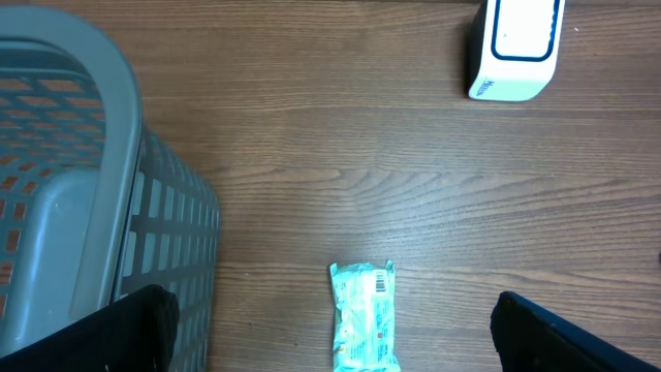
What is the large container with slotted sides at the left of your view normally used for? Holding or storing items
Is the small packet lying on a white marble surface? No, the packet is lying on a brown wood-grain surface.
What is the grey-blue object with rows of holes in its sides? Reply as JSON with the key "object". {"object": "plastic basket"}
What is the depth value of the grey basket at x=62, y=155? about 14.4in
